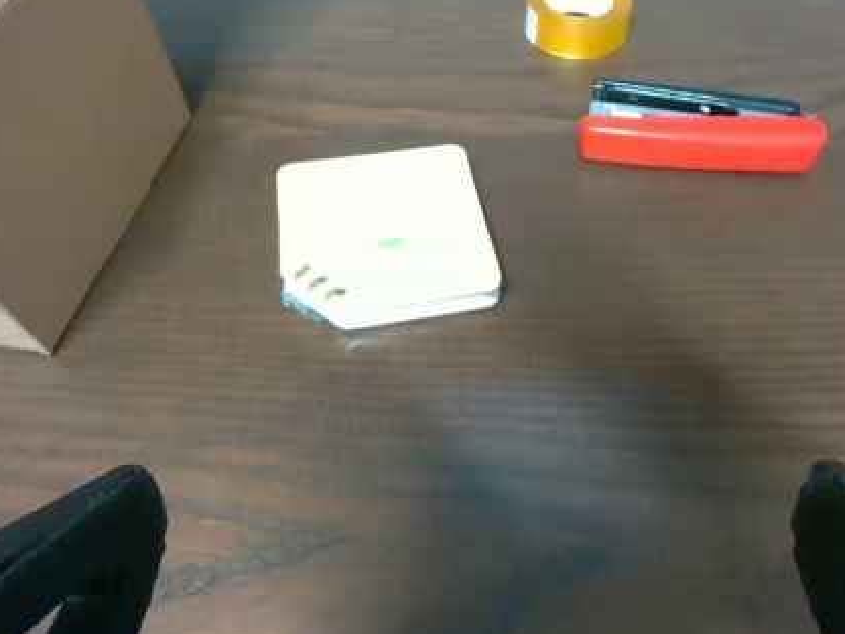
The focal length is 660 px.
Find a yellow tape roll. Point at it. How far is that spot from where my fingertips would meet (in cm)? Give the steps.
Where the fingertips would meet: pixel (467, 517), depth ≈ 9.5 cm
Yellow tape roll: pixel (577, 1), depth ≈ 35.0 cm
Forward = object depth − fingertip depth = 35.0 − 9.5 = 25.5 cm
Right of the fingertips ≈ 5.8 cm
Down from the fingertips ≈ -18.1 cm
Distance = √(forward² + right² + down²) = √(25.5² + 5.8² + (-18.1)²) = 31.8 cm
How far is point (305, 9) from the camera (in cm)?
37.1
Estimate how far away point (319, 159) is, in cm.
29.7
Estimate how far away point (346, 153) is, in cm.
29.9
